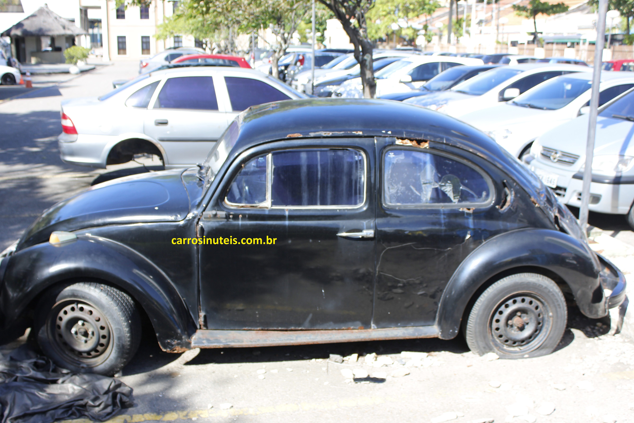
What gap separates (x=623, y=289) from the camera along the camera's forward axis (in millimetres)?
4311

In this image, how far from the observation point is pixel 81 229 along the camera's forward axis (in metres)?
3.82

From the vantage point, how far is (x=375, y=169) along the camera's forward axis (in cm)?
381

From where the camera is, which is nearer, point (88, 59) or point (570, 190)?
point (570, 190)

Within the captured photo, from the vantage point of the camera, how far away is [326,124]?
3.90 metres

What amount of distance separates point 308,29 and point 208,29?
12.8 metres

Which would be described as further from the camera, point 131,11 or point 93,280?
point 131,11

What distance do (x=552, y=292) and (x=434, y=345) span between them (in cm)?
95

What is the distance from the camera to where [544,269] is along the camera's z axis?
4023mm

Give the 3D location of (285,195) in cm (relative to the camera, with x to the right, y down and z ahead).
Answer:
(-21, -10, 381)

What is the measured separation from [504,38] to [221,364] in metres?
63.1

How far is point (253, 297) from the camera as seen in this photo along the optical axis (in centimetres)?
383

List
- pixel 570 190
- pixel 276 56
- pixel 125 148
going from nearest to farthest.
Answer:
pixel 570 190, pixel 125 148, pixel 276 56

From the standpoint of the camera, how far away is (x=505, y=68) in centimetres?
1166

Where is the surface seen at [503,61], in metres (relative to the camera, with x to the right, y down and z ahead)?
(7.30, -5.87, 22.96)

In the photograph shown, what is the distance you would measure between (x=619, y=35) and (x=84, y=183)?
133ft

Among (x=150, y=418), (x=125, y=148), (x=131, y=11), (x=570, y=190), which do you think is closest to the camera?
(x=150, y=418)

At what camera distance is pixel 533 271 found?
4026 mm

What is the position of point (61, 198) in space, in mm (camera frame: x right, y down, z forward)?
(-3481, -180, 7944)

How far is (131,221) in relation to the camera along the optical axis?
12.4 feet

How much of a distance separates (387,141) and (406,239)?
0.65 metres

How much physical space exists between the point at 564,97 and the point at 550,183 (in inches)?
103

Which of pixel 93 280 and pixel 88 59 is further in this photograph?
pixel 88 59
